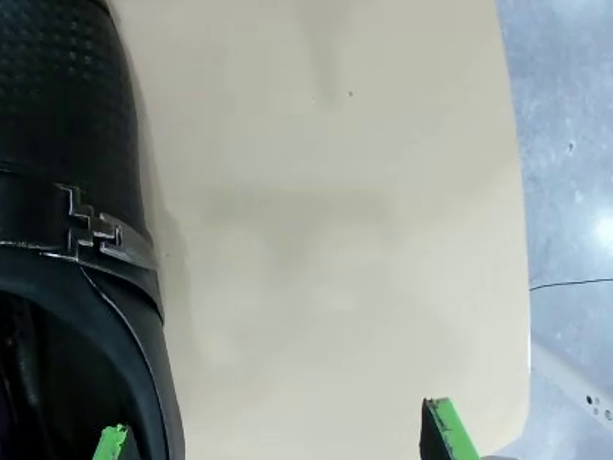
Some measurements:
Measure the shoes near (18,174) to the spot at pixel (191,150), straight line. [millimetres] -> Roughly 91 millimeters
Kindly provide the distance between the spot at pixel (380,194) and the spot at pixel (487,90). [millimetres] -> Roughly 72 millimeters
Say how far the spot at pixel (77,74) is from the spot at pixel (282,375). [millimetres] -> Roughly 165 millimeters
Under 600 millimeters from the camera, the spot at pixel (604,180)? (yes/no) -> No
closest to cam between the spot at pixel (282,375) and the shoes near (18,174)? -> The shoes near (18,174)
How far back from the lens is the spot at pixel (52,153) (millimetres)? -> Roughly 140 millimeters
